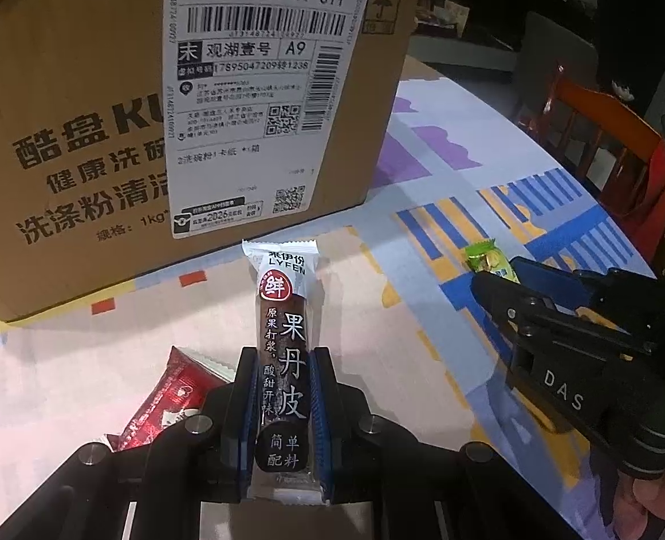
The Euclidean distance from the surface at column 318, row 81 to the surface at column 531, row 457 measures 19.8 centimetres.
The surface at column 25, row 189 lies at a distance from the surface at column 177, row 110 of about 6.5 centimetres.
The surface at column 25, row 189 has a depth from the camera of 8.9 centimetres.
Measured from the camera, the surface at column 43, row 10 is 5.2 centimetres away.
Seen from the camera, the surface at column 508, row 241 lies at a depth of 22.4 centimetres.
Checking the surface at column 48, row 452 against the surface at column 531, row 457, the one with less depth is the surface at column 48, row 452.
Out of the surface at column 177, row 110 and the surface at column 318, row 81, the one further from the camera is the surface at column 318, row 81.
